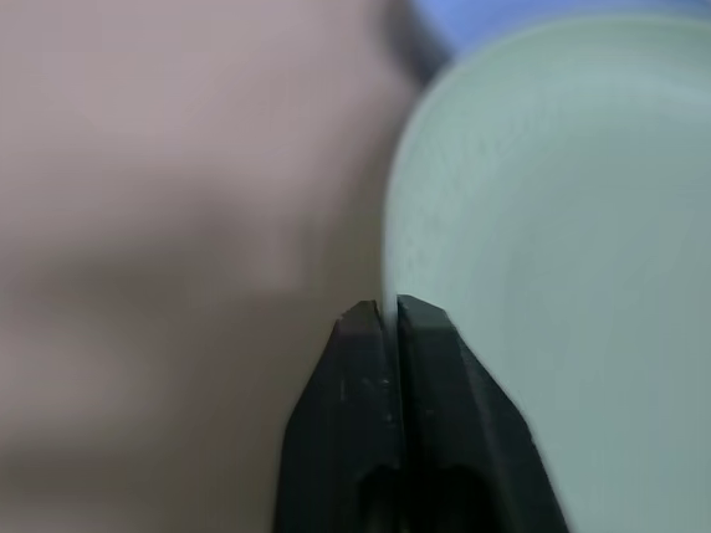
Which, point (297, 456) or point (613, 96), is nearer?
point (297, 456)

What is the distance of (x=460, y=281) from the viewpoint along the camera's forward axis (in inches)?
4.86

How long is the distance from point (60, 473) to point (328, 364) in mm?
64

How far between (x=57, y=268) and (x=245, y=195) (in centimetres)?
5.2

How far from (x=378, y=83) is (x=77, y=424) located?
0.470 feet

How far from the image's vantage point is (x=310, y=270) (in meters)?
0.131

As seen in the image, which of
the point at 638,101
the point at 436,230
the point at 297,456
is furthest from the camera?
the point at 638,101

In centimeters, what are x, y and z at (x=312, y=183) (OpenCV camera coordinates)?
(-1.3, -2.5, 14.7)

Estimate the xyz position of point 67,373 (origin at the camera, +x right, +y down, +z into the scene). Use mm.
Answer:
(-64, 24, 106)

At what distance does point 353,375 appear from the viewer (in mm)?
71

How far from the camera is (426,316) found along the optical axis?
0.086 metres

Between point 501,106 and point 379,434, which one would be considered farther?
point 501,106

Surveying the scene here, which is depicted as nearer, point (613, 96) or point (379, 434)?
point (379, 434)

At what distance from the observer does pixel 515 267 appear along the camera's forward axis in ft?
0.421

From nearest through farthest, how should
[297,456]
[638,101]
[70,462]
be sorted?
1. [297,456]
2. [70,462]
3. [638,101]

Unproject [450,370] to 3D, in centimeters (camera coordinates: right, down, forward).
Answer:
(1.4, 1.5, 7.1)

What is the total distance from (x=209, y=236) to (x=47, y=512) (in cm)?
7.2

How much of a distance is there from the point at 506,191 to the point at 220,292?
0.270 ft

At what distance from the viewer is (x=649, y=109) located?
0.550 feet

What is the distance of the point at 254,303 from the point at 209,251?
20 mm

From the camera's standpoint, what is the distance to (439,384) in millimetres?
68

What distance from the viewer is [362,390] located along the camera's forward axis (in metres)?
0.068

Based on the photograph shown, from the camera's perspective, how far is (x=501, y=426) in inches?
2.50
